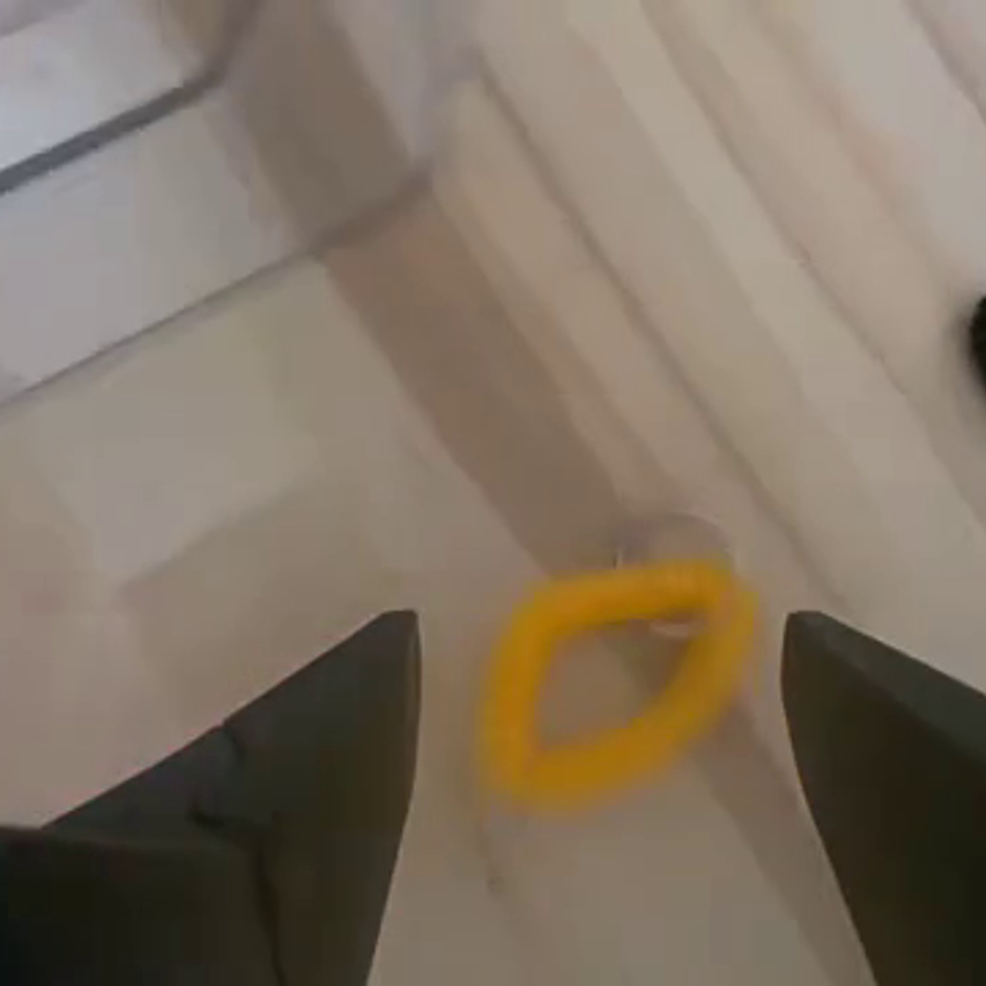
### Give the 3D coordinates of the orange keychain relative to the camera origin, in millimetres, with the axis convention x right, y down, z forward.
[5, 50, 157]

